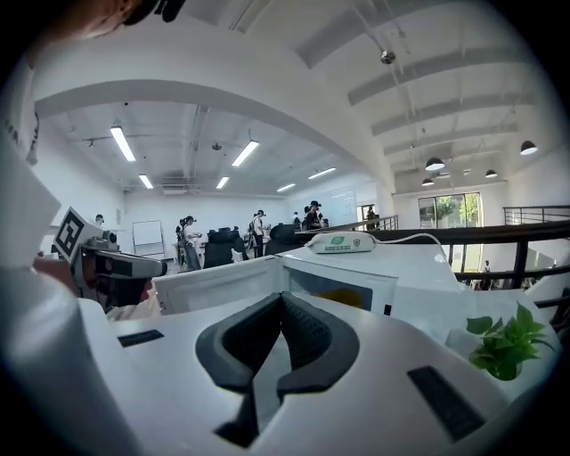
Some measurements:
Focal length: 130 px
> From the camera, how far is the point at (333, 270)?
0.27 metres.
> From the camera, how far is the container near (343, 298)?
0.41 metres.
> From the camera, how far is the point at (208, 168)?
4.58 metres.
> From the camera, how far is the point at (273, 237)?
1.24 metres.
